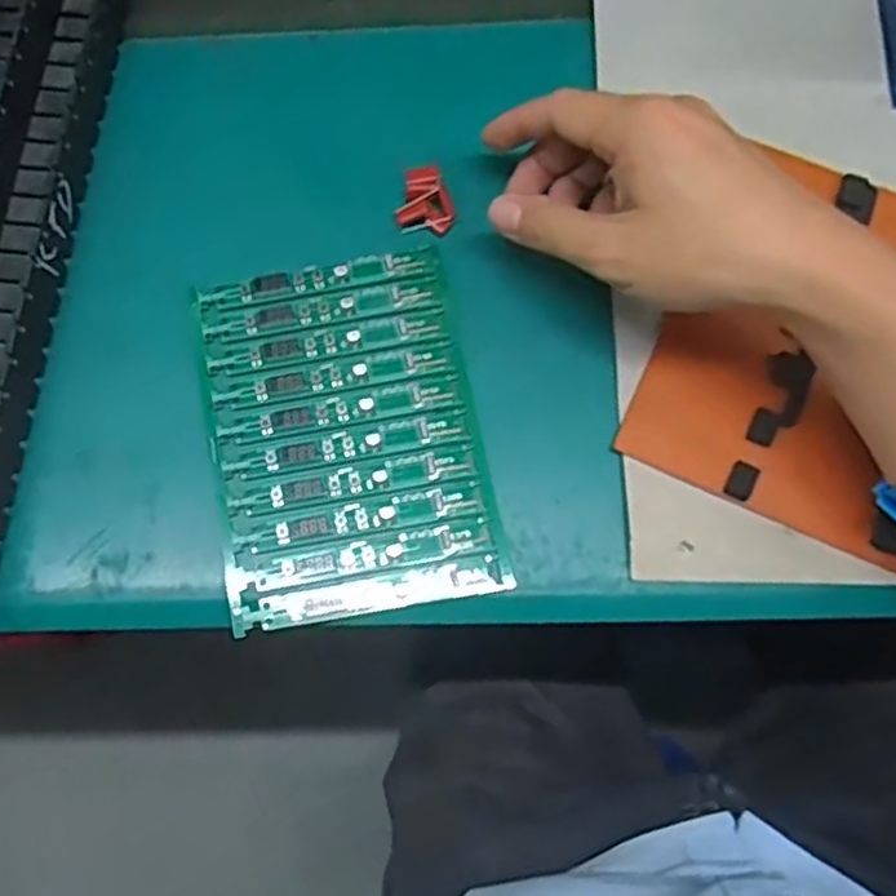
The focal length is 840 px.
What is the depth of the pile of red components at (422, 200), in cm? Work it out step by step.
Endpoints: (436, 165), (436, 235)
Actual span ~ 3.4 cm
Span in the image = 235 - 165 = 70 px
Distance from the camera = focal length * actual span / span in the image = 840 * 3.4 / 70 = 40.8 cm
